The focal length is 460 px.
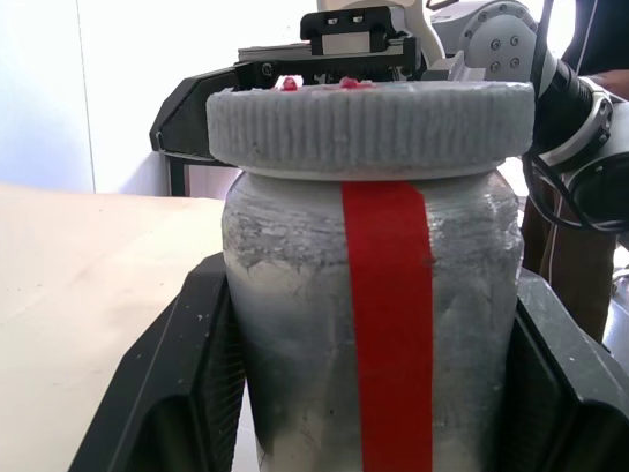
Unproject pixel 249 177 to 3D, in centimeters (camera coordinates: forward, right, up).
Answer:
(6.8, -1.0, 0.9)

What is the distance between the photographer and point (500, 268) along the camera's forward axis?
6.2cm

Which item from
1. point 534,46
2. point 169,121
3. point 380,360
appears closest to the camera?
point 380,360

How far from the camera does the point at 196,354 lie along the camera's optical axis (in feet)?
0.208

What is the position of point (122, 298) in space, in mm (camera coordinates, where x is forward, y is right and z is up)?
(370, -155, -51)

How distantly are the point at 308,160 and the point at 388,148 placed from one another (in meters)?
0.010

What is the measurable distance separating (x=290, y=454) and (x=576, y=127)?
28.3 cm

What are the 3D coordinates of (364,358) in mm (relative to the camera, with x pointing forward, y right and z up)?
(61, 7, -16)

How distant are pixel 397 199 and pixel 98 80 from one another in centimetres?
97.9

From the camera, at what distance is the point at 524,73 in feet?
0.789

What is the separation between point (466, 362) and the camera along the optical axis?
0.205ft

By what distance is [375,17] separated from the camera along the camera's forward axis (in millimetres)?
170

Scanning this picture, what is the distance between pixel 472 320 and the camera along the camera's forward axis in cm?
6.1

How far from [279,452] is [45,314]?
1.090 ft

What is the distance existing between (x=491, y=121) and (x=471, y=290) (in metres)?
0.022

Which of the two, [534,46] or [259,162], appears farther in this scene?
[534,46]

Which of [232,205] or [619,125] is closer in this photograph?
[232,205]

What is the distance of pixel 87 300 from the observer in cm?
36.3

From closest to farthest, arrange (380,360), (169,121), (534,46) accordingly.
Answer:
(380,360), (169,121), (534,46)

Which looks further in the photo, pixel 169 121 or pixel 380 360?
pixel 169 121

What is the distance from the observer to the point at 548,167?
297 millimetres

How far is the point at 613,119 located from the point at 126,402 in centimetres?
32.7

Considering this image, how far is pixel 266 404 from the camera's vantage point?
0.073 m
